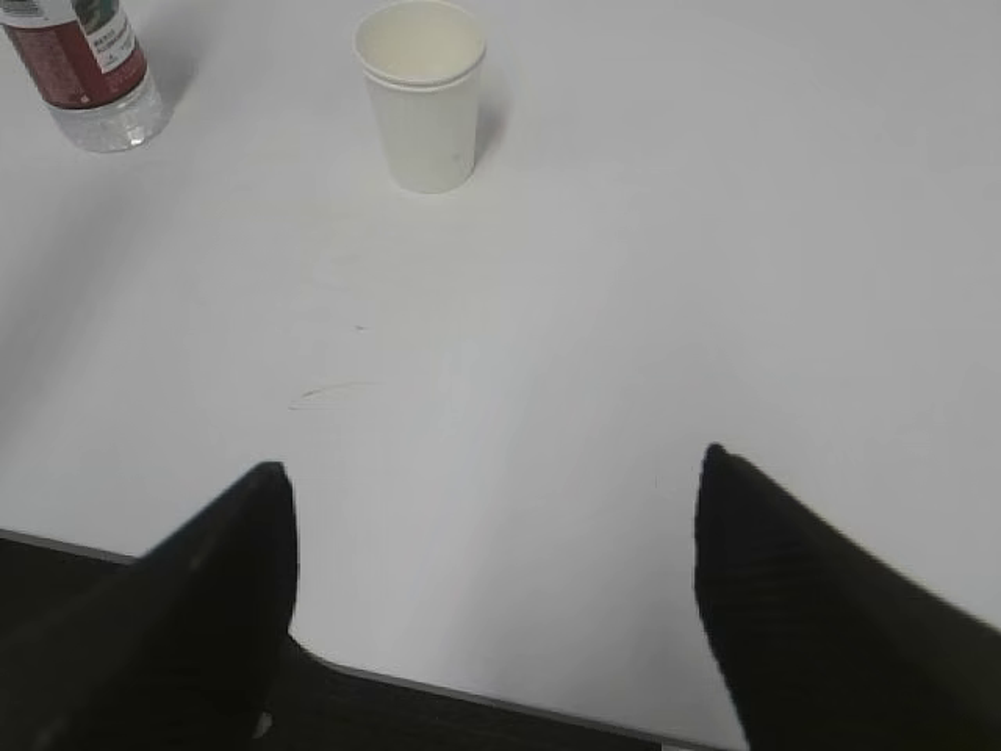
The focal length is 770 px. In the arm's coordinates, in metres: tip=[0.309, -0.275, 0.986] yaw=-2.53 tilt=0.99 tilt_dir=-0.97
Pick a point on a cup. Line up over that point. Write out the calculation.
Cup: at (419, 94)
Going straight down, the gripper lands at: (480, 717)
Offset right in the image ≈ -0.032 m
Offset up in the image ≈ 0.287 m
Image right, in the arm's axes = (cos(yaw), sin(yaw)) = (cos(-2.53), sin(-2.53)) = (-0.819, -0.574)
Image up, in the arm's axes = (-sin(yaw), cos(yaw)) = (0.574, -0.819)
Move = offset right × image right + offset up × image up = -0.032 × (-0.819, -0.574) + 0.287 × (0.574, -0.819) = (0.191, -0.217) m
New position = tip + move = (0.309, -0.275) + (0.191, -0.217) = (0.500, -0.492) m
Length of the move = √(0.191² + (-0.217)²) = 0.289 m
Lined up to begin with (within 0.02 m)? 0.289 ≥ 0.02, so no
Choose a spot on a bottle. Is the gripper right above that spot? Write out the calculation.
Bottle: at (86, 71)
Going straight down, the gripper lands at: (480, 717)
Offset right in the image ≈ -0.224 m
Offset up in the image ≈ 0.330 m
Image right, in the arm's axes = (cos(yaw), sin(yaw)) = (cos(-2.53), sin(-2.53)) = (-0.819, -0.574)
Image up, in the arm's axes = (-sin(yaw), cos(yaw)) = (0.574, -0.819)
Move = offset right × image right + offset up × image up = -0.224 × (-0.819, -0.574) + 0.330 × (0.574, -0.819) = (0.373, -0.142) m
New position = tip + move = (0.309, -0.275) + (0.373, -0.142) = (0.682, -0.417) m
Length of the move = √(0.373² + (-0.142)²) = 0.399 m
Lined up (within 0.02 m)? 0.399 ≥ 0.02, so no
